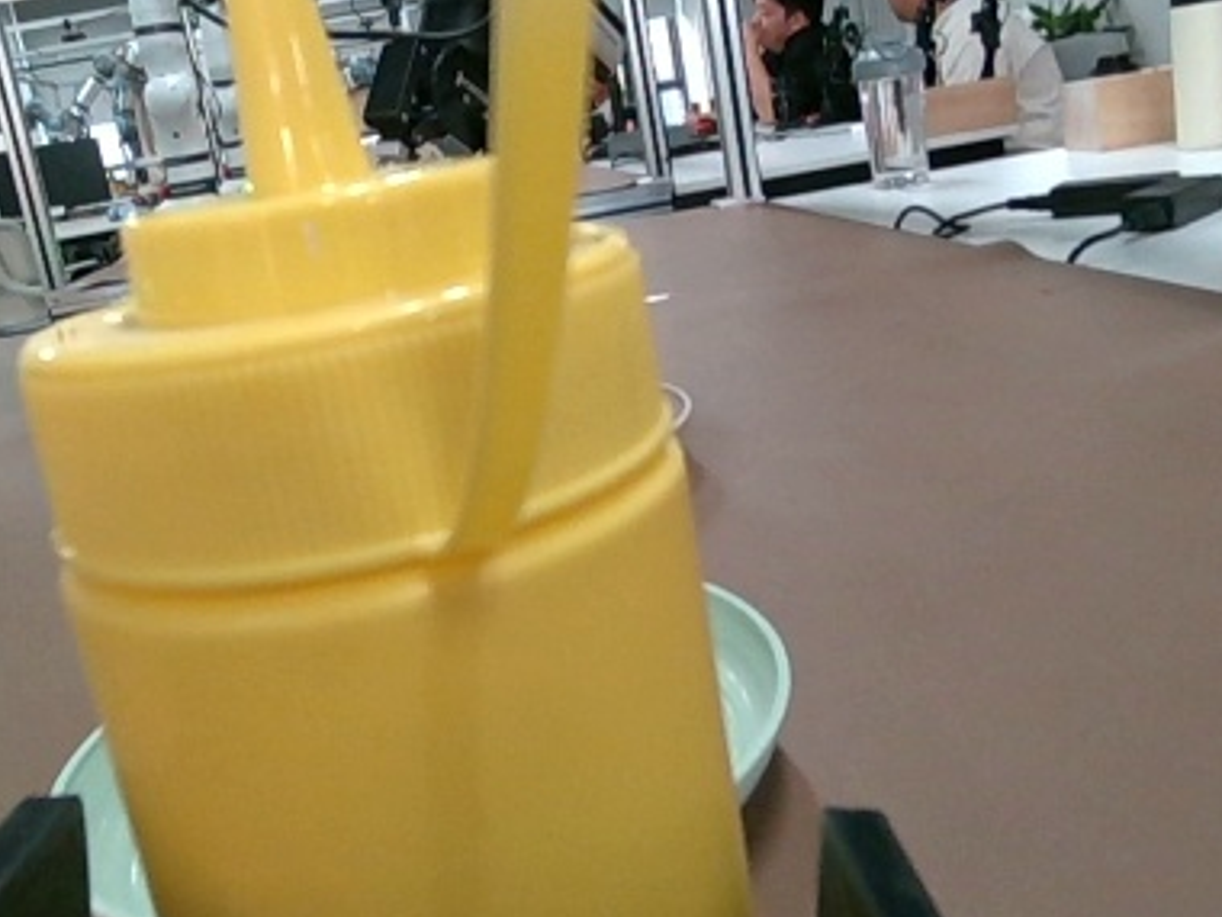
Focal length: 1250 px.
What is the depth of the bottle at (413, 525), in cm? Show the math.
Physical span ≈ 5.5 cm
Edge pixels: (67, 593), (682, 474)
Apparent span = √((682 - 67)² + (593 - 474)²) = 626 px
Depth = focal length · physical span / apparent span = 1250 · 5.5 / 626 = 11.0 cm
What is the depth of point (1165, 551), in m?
0.415
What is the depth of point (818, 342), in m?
0.807
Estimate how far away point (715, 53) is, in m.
1.755
